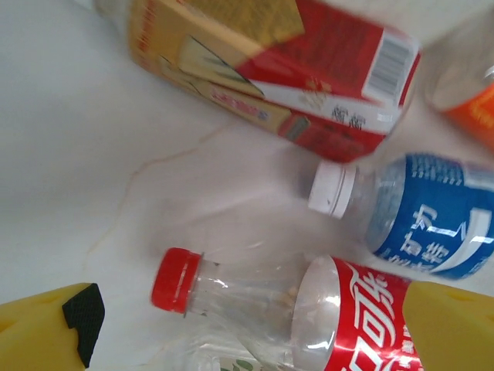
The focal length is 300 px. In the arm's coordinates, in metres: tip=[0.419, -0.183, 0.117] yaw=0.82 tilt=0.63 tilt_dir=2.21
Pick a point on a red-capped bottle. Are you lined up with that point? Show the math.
Red-capped bottle: at (254, 297)
Where the gripper would land if it went straight down: (237, 274)
Error right in the image ≈ 0.009 m
Error up in the image ≈ -0.011 m
Image right, in the arm's axes = (cos(yaw), sin(yaw)) = (cos(0.82), sin(0.82)) = (0.682, 0.731)
Image up, in the arm's axes = (-sin(yaw), cos(yaw)) = (-0.731, 0.682)
Move = error right × image right + error up × image up = 0.009 × (0.682, 0.731) + (-0.011) × (-0.731, 0.682) = (0.014, -0.001) m
Target = tip + move = (0.419, -0.183) + (0.014, -0.001) = (0.433, -0.184) m
Distance to move = √(0.014² + (-0.001)²) = 0.014 m
Lined up (within 0.02 m)? 0.014 < 0.02, so yes
